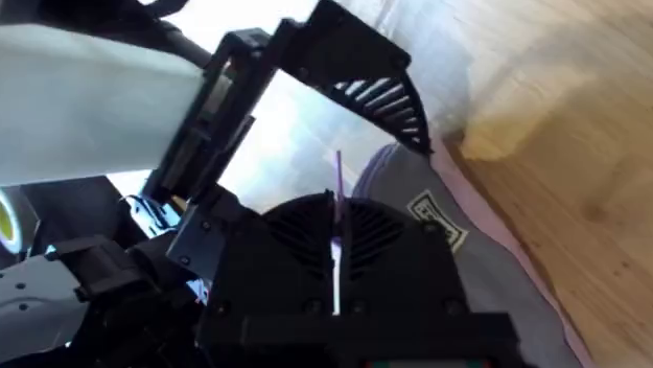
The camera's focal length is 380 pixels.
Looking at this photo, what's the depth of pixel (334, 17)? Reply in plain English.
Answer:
Pixel (334, 17) has a depth from the camera of 17.3 cm.
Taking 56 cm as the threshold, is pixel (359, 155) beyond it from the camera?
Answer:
no
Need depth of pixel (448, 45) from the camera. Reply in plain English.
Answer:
From the lens, pixel (448, 45) is about 26.5 cm away.
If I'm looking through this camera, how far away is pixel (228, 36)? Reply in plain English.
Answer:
The range from the camera to pixel (228, 36) is 17.9 cm.
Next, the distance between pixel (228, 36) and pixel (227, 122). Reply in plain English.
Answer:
Pixel (228, 36) and pixel (227, 122) are 4.0 cm apart.
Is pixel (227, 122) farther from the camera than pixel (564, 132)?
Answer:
no
